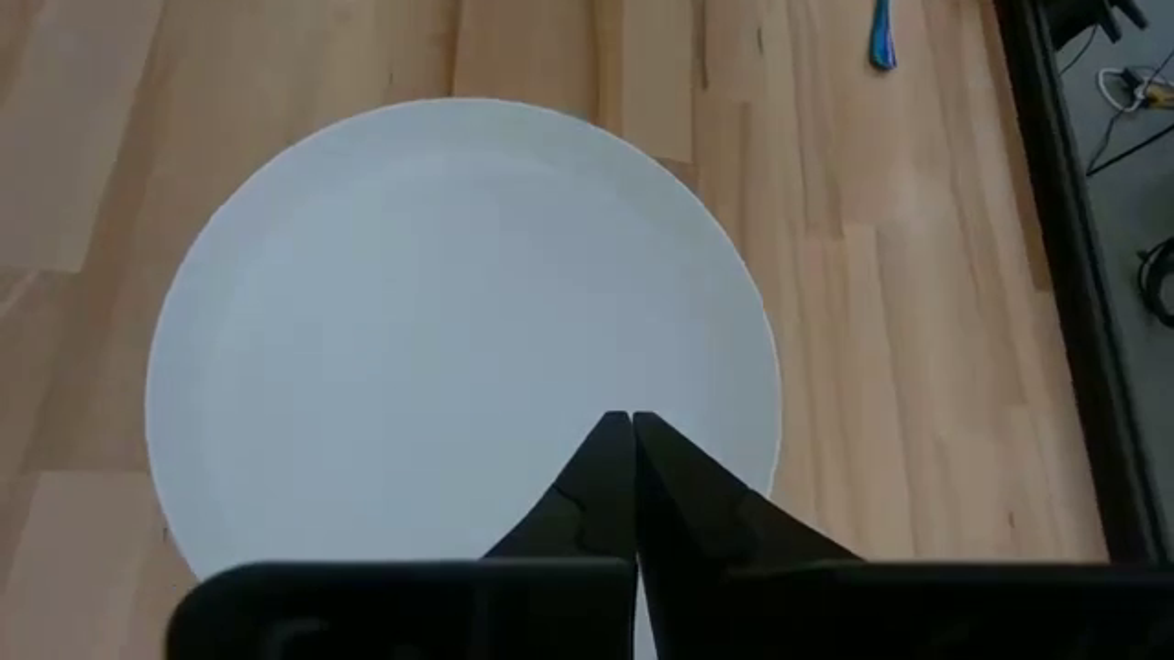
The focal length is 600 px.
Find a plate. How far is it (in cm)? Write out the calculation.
Position in the image: (463, 283)
Opposite edges: (147, 389), (746, 269)
Apparent size = sqrt((746 - 147)^2 + (389 - 269)^2) = 611 px
Physical size ≈ 25.9 cm
Depth = focal length * physical size / apparent size = 600 * 25.9 / 611 = 25.4 cm
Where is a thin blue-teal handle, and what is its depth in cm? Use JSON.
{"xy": [883, 52], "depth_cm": 39.9}
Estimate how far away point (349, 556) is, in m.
0.236
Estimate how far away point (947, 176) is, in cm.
38.5
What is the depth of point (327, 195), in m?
0.267
